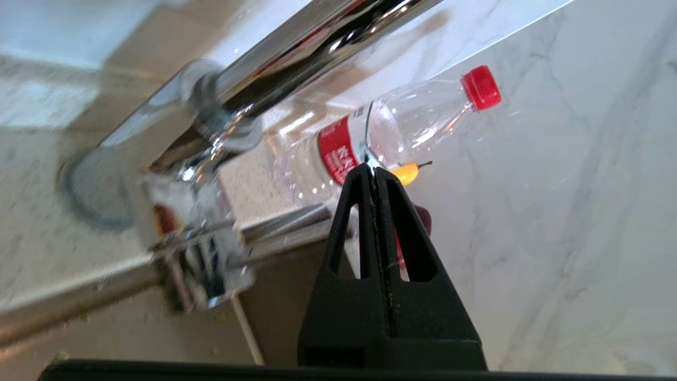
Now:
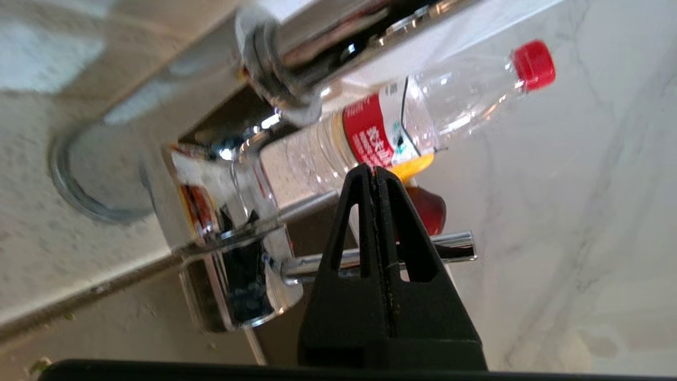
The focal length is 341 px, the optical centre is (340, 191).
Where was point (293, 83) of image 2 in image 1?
[229, 118]
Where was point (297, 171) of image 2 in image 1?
[282, 187]
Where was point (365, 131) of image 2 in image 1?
[336, 150]
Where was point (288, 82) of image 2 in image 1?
[225, 118]
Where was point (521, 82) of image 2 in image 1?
[470, 103]
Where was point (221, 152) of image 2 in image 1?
[181, 175]
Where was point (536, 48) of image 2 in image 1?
[480, 73]
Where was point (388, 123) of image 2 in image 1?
[355, 143]
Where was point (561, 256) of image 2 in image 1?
[548, 266]
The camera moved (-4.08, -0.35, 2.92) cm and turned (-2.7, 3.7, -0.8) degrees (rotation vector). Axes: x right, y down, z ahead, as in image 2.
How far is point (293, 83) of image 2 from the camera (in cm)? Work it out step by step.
Same point in image 1: (229, 118)
Lens distortion: small
Corrected for the turn = (229, 118) rotated by (2.7, -3.7, 0.8) degrees = (204, 97)
Shift in x = 204 - 293 = -89 px
Pixels from centre = 204 - 340 = -136 px
Depth = (focal length * move right - pixels from centre * move ahead) / shift = (341 * (-4.08) - (-136) * 2.92) / (-89) = (-1391.28 - (-397.12)) / (-89) = -994.16 / (-89) = 11.2 cm
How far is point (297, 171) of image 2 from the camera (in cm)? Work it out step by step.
Same point in image 1: (282, 187)
Lens distortion: small
Corrected for the turn = (282, 187) rotated by (2.7, -3.7, 0.8) degrees = (259, 170)
Shift in x = 259 - 297 = -38 px
Pixels from centre = 259 - 340 = -81 px
Depth = (focal length * move right - pixels from centre * move ahead) / shift = (341 * (-4.08) - (-81) * 2.92) / (-38) = (-1391.28 - (-236.52)) / (-38) = -1154.76 / (-38) = 30.4 cm
